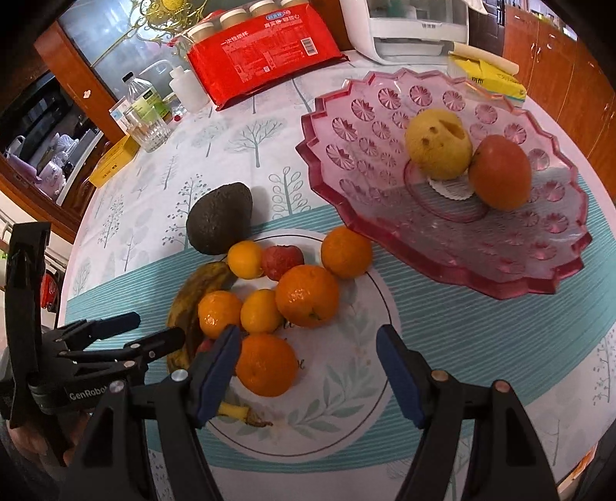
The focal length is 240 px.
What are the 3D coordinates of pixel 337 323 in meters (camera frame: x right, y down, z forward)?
(0.022, 0.044, 0.175)

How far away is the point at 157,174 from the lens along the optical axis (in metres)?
0.339

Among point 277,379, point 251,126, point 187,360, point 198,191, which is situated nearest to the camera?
point 277,379

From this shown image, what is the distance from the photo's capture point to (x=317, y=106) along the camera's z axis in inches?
7.26

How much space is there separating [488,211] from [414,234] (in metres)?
0.116

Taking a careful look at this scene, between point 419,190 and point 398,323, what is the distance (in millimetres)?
128

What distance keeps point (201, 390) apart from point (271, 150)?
284 mm

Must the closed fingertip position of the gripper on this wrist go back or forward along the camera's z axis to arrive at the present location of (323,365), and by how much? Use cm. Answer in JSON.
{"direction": "forward", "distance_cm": 3.5}

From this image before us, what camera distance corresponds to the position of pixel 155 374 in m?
0.191

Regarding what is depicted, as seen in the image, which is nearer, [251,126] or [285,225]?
[285,225]

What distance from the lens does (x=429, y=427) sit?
49 mm

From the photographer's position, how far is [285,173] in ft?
0.820

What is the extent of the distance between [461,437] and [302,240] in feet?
0.716

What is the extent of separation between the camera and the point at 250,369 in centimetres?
14.0

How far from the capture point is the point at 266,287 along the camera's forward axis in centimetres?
20.0

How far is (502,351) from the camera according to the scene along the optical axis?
0.426ft

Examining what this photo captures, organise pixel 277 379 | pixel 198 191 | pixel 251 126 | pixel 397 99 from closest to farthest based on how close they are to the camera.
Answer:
pixel 277 379 < pixel 397 99 < pixel 198 191 < pixel 251 126

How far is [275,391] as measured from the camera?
0.141 meters

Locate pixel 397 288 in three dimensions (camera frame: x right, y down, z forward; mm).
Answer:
(69, 18, 174)

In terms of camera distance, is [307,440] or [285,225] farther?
[285,225]

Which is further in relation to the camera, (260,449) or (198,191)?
(198,191)

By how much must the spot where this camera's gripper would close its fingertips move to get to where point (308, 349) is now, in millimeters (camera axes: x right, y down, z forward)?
(-1, 28, 43)

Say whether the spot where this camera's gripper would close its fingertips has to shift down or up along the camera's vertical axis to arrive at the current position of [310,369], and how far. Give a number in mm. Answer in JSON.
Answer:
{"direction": "down", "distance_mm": 42}

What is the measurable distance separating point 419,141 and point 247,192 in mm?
164

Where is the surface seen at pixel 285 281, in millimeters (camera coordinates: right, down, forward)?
(-15, 11, 157)

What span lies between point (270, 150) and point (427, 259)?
24.7 centimetres

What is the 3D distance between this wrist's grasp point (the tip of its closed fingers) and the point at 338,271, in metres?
0.053
